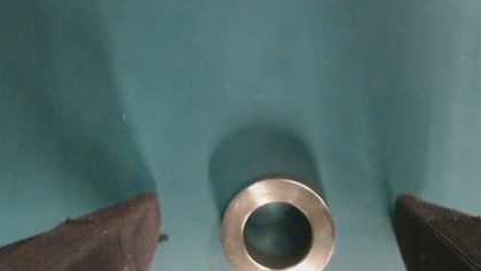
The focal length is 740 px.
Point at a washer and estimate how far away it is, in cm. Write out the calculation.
Position in the image: (279, 233)
Endpoints: (221, 233), (334, 233)
Span in the image = 334 - 221 = 113 px
Real span ~ 2.2 cm
Distance = focal length * real span / span in the image = 740 * 2.2 / 113 = 14.4 cm
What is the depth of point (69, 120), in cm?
15.2
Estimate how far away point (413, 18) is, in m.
0.157
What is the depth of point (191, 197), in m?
0.157
